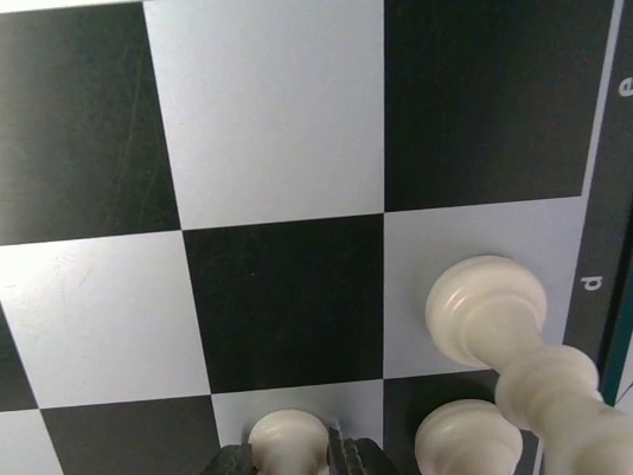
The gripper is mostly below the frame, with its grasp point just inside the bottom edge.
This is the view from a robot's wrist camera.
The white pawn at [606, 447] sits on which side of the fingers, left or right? Right
